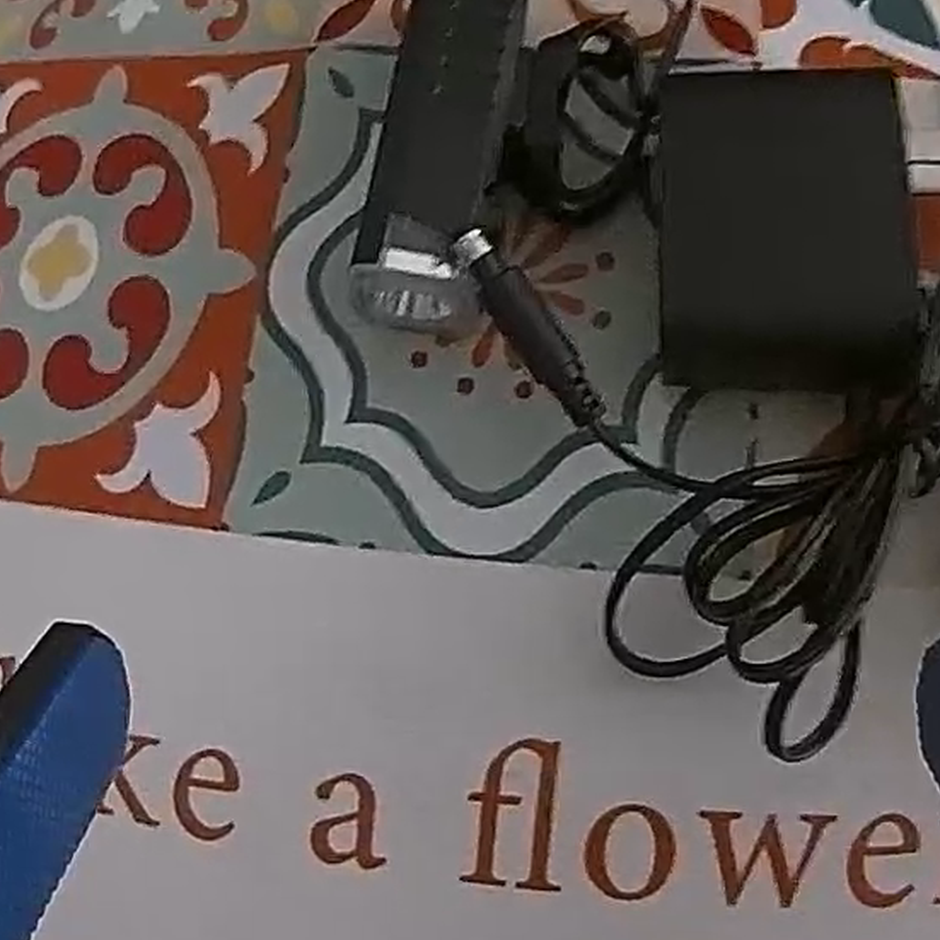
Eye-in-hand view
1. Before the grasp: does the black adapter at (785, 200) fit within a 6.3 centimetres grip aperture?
yes
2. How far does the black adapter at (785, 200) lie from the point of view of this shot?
16.0 centimetres
